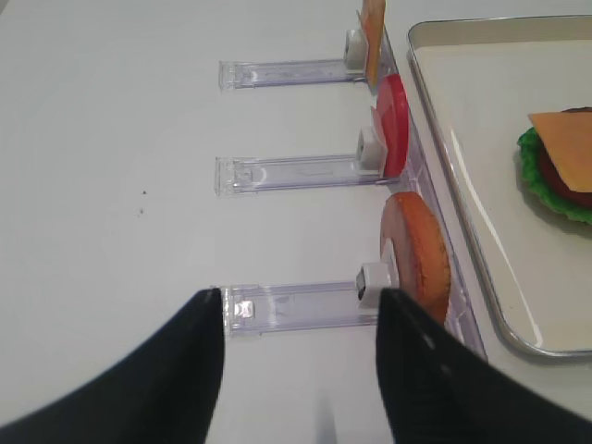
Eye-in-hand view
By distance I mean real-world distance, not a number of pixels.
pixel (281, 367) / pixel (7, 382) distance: 0.183 m.
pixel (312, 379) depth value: 0.303 m.
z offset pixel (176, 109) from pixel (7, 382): 0.153 m.
